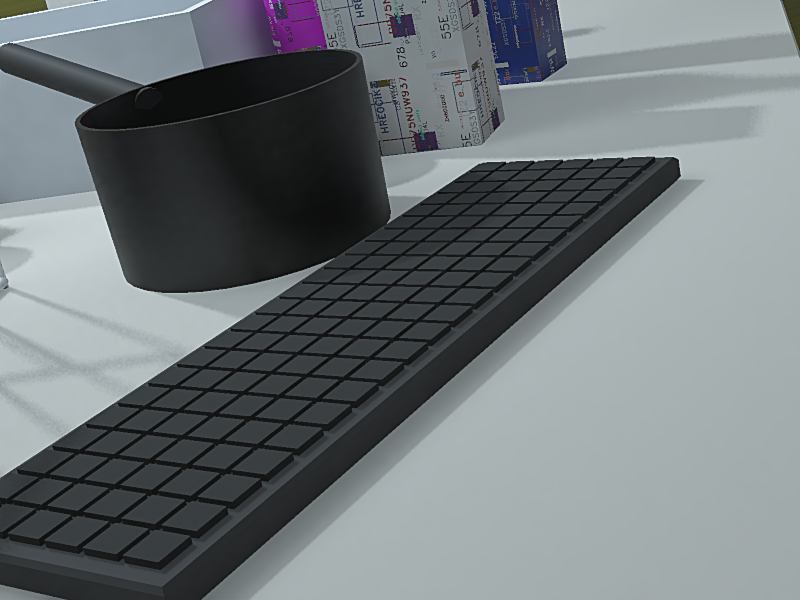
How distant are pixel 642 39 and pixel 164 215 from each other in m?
0.56

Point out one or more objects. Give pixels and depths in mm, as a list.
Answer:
- keyboard [304, 385]: 534 mm

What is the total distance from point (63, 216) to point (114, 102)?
174mm

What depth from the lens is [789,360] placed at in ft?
1.66

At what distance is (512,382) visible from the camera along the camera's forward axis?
1.764 feet

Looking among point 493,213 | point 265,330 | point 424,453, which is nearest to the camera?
point 424,453

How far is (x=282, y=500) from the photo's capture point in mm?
460

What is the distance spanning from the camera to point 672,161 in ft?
2.41

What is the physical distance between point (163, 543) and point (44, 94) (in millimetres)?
637

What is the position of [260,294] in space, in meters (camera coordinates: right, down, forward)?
(-0.074, -0.003, 0.706)

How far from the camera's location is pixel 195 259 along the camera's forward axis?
0.72 metres

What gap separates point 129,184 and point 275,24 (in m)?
0.35

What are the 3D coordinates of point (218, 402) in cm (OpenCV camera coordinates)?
(-7.3, 4.1, 53.6)

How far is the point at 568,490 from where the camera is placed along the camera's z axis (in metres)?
0.45

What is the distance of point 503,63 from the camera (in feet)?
3.50

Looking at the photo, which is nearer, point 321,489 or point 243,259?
point 321,489

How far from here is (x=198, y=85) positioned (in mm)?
848

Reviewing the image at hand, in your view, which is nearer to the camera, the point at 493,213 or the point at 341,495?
the point at 341,495
